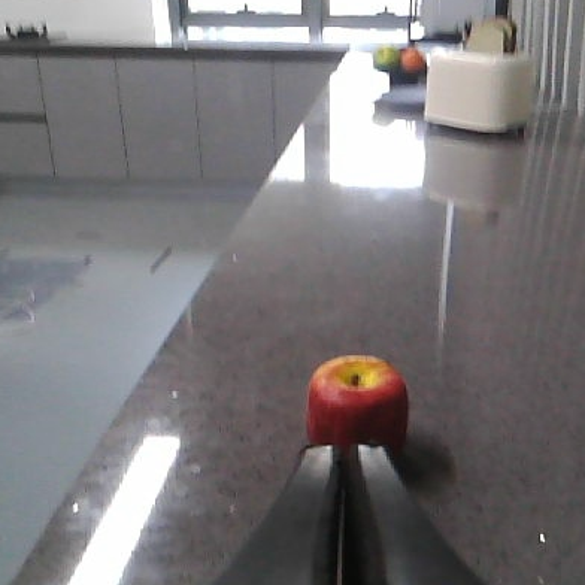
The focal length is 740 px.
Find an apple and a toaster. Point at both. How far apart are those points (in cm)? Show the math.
Apple: at (358, 403), depth ≈ 45.2 cm
Toaster: at (481, 88), depth ≈ 153.6 cm
Gap across the image ≈ 58.6 cm
Depth gap = 153.6 - 45.2 = 108.4 cm
Distance = √(gap across the image² + depth gap²) = √(58.6² + 108.4²) = 123.2 cm
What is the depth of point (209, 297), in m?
0.744
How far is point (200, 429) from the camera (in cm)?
51.5
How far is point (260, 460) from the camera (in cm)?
47.9
